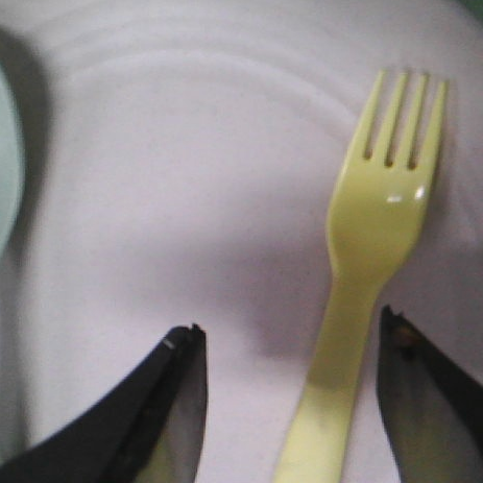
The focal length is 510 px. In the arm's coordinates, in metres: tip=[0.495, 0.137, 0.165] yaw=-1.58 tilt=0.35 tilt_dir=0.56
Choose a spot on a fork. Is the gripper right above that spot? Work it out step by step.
Fork: pixel (371, 265)
Spot straight below the gripper: (314, 321)
Gap right in the image: about 0.017 m
Gap up in the image: about 0.017 m
Image right, in the arm's axes = (cos(yaw), sin(yaw)) = (cos(-1.58), sin(-1.58)) = (-0.009, -1.000)
Image up, in the arm's axes = (-sin(yaw), cos(yaw)) = (1.000, -0.009)
Move = gap right * image right + gap up * image up = 0.017 * (-0.009, -1.000) + 0.017 * (1.000, -0.009) = (0.017, -0.017) m
New position = tip + move = (0.495, 0.137) + (0.017, -0.017) = (0.512, 0.120) m
Length of the move = sqrt(0.017^2 + (-0.017)^2) = 0.024 m
Lined up (within 0.02 m)? 0.024 >= 0.02, so no
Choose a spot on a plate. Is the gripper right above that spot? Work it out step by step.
Plate: pixel (190, 213)
Spot straight below the gripper: (314, 321)
Gap right in the image: about -0.038 m
Gap up in the image: about 0.033 m
Image right, in the arm's axes = (cos(yaw), sin(yaw)) = (cos(-1.58), sin(-1.58)) = (-0.009, -1.000)
Image up, in the arm's axes = (-sin(yaw), cos(yaw)) = (1.000, -0.009)
Move = gap right * image right + gap up * image up = -0.038 * (-0.009, -1.000) + 0.033 * (1.000, -0.009) = (0.033, 0.038) m
New position = tip + move = (0.495, 0.137) + (0.033, 0.038) = (0.528, 0.175) m
Length of the move = sqrt(0.033^2 + 0.038^2) = 0.050 m
Lined up (within 0.02 m)? 0.050 >= 0.02, so no
